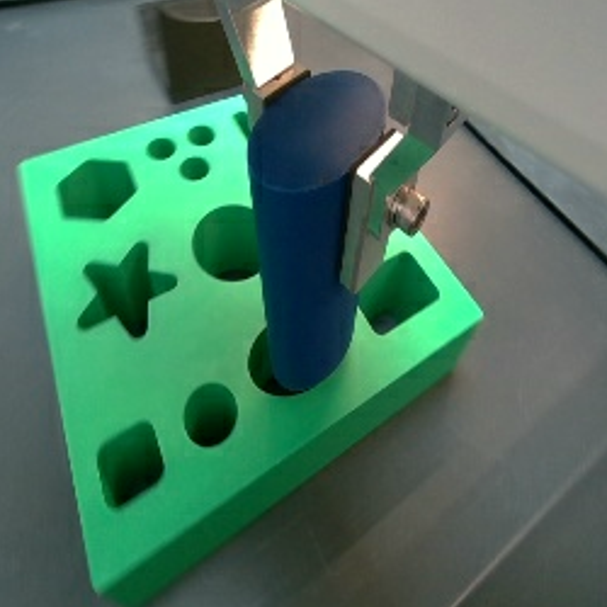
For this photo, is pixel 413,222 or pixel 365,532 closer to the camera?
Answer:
I'd say pixel 413,222.
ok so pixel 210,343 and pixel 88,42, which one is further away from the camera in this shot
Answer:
My answer is pixel 88,42.
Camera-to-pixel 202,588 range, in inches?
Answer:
7.7in from the camera.
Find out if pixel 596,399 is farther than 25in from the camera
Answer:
Nope.
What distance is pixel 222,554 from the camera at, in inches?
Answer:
About 8.0in.
